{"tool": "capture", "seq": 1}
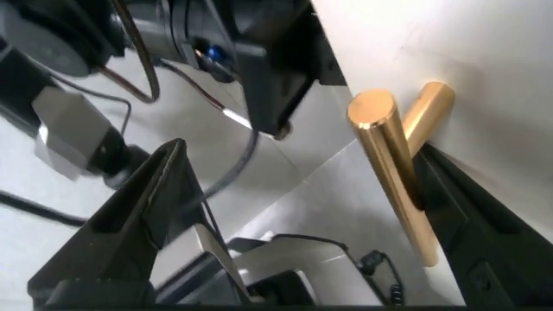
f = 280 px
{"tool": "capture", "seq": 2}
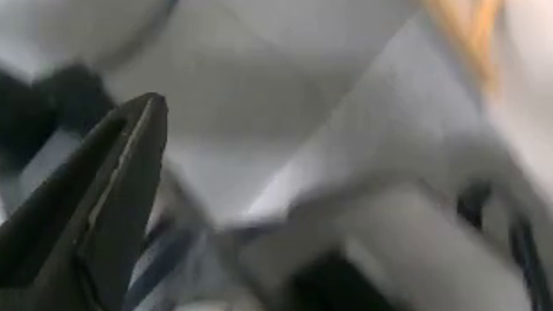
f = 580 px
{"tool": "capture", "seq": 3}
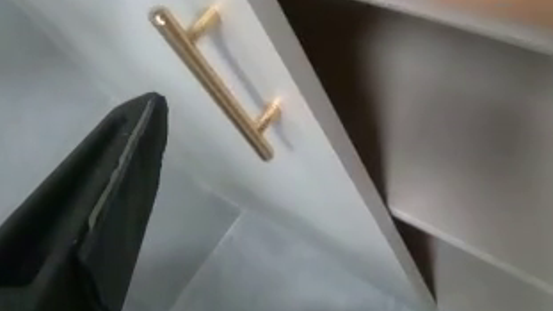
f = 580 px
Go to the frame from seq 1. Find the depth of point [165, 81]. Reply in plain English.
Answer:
The z-distance from the camera to point [165, 81] is 24.8 inches.
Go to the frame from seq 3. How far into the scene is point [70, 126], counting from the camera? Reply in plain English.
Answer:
The z-distance from the camera to point [70, 126] is 32.1 inches.
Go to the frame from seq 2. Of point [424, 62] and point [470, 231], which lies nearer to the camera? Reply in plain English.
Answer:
Of point [424, 62] and point [470, 231], the one in front from the camera's view is point [470, 231].
